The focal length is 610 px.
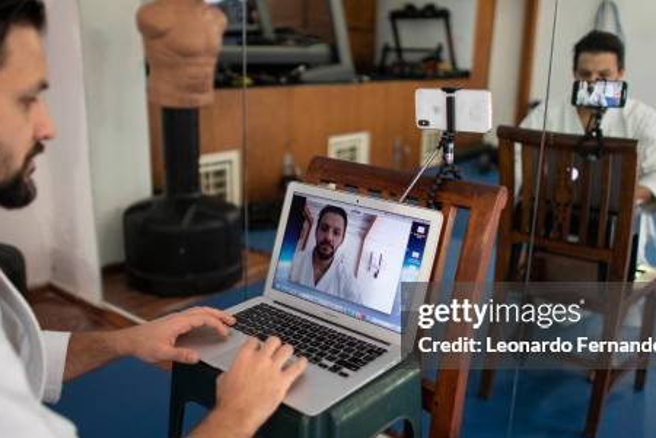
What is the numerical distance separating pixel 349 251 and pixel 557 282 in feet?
2.59

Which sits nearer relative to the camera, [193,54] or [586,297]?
[586,297]

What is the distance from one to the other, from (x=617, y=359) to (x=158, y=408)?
4.51ft

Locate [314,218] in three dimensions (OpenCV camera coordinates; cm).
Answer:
(-3, 0, 118)

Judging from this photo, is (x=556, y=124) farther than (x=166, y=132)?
No

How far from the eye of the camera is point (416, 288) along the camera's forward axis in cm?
105

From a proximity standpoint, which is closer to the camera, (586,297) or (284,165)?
(586,297)

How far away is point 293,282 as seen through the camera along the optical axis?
4.00 feet

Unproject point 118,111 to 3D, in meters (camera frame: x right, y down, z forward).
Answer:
(-0.96, -0.49, 2.78)

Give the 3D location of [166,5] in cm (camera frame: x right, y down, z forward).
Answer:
(-66, -88, 251)

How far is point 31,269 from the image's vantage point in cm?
282

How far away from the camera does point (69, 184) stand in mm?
2664

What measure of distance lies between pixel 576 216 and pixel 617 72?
15.5 inches

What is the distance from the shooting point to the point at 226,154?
2938 millimetres

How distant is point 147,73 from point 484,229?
2126 mm

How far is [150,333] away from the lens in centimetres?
105

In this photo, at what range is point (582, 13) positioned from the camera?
1340 millimetres

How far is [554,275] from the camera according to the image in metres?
1.65

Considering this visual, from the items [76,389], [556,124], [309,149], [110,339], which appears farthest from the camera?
[309,149]

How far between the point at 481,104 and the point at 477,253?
27 cm

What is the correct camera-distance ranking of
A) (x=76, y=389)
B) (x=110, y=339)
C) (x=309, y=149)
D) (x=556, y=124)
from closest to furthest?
(x=110, y=339) < (x=556, y=124) < (x=76, y=389) < (x=309, y=149)

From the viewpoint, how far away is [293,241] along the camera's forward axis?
1216 mm

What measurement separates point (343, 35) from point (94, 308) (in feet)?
5.43
